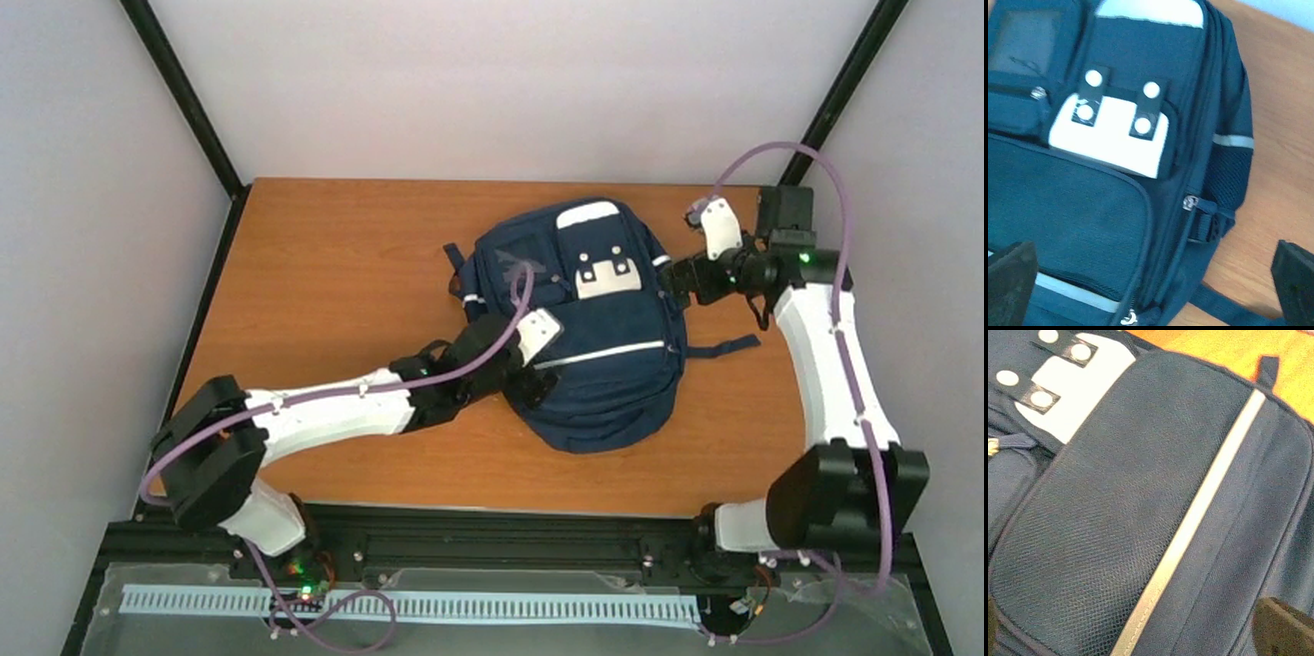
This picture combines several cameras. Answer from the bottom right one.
Input: Sideways adjustment for the bag at (1110, 515)? (in cm)
Output: 0.9 to the left
Input: Question for the scene: gripper goes 20 cm ahead in its facing direction — is the bag at (1110, 515) still beyond it? (yes/no)
Output: No.
